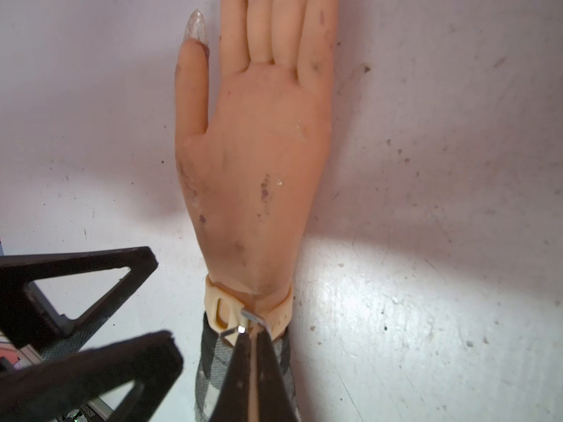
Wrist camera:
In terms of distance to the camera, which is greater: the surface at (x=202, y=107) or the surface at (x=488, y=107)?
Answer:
Measured from the camera, the farther of the surface at (x=202, y=107) and the surface at (x=488, y=107) is the surface at (x=202, y=107).
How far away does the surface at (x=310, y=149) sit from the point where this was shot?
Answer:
The camera is separated from the surface at (x=310, y=149) by 0.105 metres.
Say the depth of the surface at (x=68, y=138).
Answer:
In camera coordinates, the surface at (x=68, y=138) has a depth of 0.231 metres.
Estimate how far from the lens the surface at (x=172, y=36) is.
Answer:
As far as I can tell, the surface at (x=172, y=36) is 0.155 metres from the camera.
